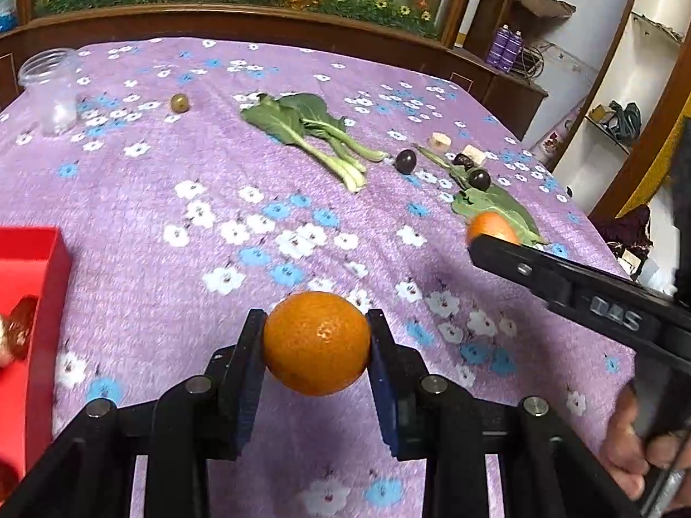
<question>How much jaw opening does the orange at pixel (316,337) require?</question>
<answer>33mm.</answer>
<question>What is the distance between the camera and the orange at pixel (316,337)?</question>
<answer>95mm.</answer>
